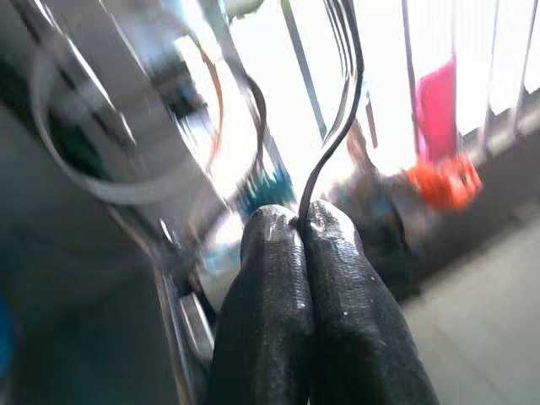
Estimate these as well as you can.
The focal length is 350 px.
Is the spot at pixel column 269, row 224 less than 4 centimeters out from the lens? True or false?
False.
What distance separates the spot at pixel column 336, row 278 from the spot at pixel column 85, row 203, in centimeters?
It comes to 44.2 centimeters.
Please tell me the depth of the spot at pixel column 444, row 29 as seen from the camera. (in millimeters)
Around 599 millimeters.
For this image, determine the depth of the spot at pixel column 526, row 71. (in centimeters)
70.2 centimeters from the camera.
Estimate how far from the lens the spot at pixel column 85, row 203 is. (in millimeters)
About 426 millimeters.
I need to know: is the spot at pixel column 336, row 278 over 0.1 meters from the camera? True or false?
False.
